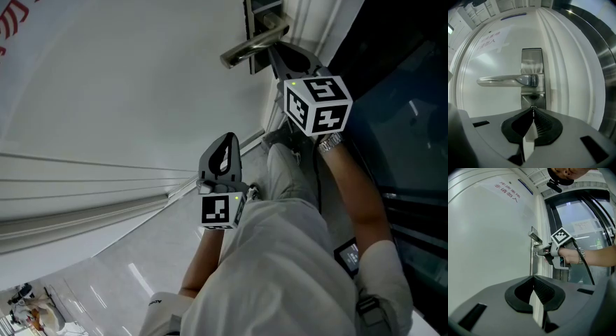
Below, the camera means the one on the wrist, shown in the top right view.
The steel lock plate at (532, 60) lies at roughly 14.7 cm from the camera.
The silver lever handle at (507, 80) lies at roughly 7.9 cm from the camera.
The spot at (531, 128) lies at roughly 12.0 cm from the camera.
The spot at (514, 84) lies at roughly 8.1 cm from the camera.
